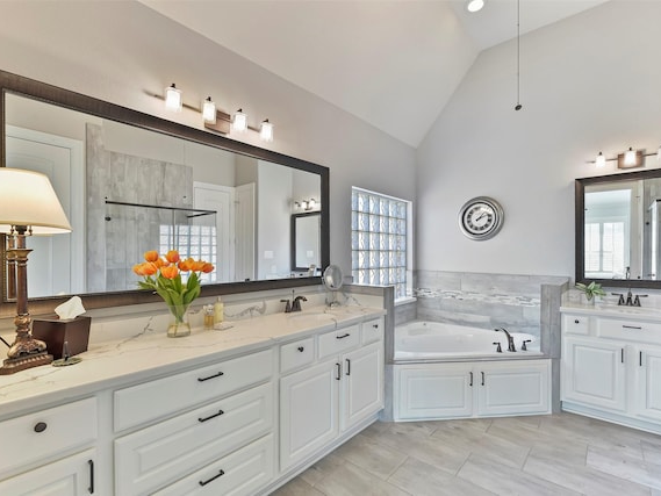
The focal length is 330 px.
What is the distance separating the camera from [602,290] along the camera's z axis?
2956mm

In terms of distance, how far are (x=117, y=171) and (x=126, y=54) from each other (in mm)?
658

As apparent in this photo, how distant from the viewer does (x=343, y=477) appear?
203 centimetres

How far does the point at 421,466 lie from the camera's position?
6.95 ft

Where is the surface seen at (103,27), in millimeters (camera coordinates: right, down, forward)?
(-1192, -1165, 1769)

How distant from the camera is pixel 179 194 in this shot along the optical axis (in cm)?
208

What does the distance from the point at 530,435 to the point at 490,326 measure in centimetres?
138

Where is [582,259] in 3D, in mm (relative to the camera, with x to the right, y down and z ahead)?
(2535, 116, 3181)

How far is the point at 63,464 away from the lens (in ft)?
3.84

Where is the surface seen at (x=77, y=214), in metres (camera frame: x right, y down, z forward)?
(-1.25, -0.17, 1.66)

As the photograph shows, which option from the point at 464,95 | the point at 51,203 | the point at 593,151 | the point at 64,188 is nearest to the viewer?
the point at 51,203

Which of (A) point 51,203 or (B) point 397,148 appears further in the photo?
(B) point 397,148

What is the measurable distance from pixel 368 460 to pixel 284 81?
2.90m

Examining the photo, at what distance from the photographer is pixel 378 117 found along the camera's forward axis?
11.6 feet

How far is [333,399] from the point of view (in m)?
2.21

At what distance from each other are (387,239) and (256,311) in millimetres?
2096

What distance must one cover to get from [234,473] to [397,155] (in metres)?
3.53

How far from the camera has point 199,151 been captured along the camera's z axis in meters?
2.17

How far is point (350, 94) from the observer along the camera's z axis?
3118mm

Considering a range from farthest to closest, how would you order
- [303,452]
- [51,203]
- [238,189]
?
[238,189]
[303,452]
[51,203]

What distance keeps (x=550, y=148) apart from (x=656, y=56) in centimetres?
106

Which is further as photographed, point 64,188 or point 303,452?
point 303,452

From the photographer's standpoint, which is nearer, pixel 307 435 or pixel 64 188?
pixel 64 188
